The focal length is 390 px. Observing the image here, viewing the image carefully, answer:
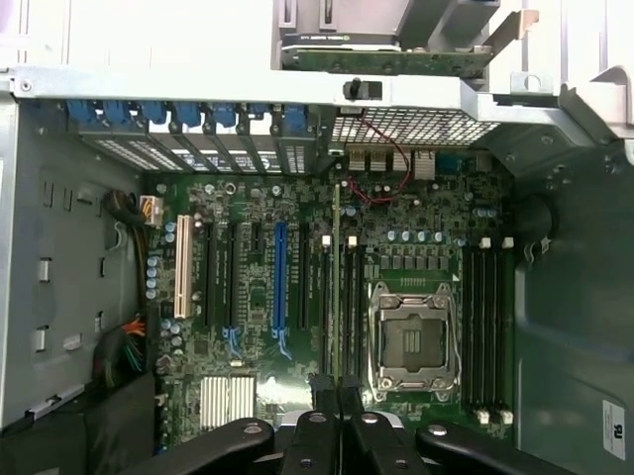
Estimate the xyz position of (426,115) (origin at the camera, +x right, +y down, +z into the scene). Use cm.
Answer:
(7.0, -8.1, 24.8)

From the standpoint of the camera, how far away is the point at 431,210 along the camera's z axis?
1.142ft

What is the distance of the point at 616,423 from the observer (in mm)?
232

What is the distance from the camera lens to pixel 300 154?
0.272 meters

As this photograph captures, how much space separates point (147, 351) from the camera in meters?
0.313

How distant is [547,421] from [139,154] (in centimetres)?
36.9

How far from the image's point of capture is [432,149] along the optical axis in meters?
0.319

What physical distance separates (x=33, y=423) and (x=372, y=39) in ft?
1.068

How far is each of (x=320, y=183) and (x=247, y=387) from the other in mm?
187

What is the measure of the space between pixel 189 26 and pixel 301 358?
325 mm

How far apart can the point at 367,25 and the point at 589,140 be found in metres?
0.233

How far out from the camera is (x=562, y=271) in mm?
287

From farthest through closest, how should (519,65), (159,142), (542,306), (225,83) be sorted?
(519,65), (542,306), (159,142), (225,83)

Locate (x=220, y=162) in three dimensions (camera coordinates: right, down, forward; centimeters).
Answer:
(-7.5, -6.2, 30.5)

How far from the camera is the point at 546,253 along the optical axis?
307 millimetres

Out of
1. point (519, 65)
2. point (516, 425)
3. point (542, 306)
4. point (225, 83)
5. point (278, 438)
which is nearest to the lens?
point (278, 438)

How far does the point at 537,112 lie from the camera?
21.4 cm

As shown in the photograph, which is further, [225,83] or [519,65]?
[519,65]

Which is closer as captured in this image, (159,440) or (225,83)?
(225,83)

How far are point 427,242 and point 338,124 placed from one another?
139mm

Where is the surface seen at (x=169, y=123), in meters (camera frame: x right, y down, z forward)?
(-0.088, -0.072, 0.234)

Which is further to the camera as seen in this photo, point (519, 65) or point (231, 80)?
point (519, 65)

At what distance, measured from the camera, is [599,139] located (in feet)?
0.695
